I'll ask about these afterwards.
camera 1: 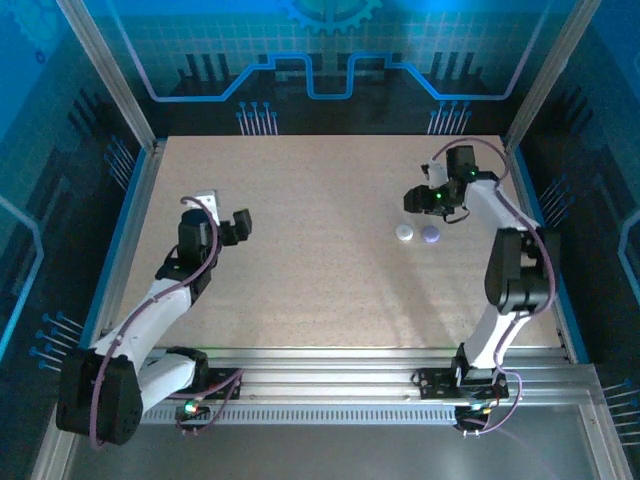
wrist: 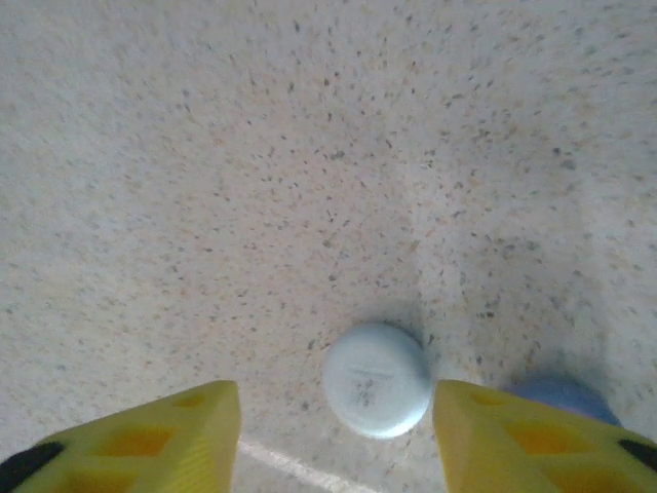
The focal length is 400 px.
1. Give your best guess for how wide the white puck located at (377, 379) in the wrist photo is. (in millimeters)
~48mm
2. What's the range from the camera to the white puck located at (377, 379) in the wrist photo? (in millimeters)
~170mm
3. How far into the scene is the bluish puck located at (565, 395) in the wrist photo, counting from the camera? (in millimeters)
~146mm
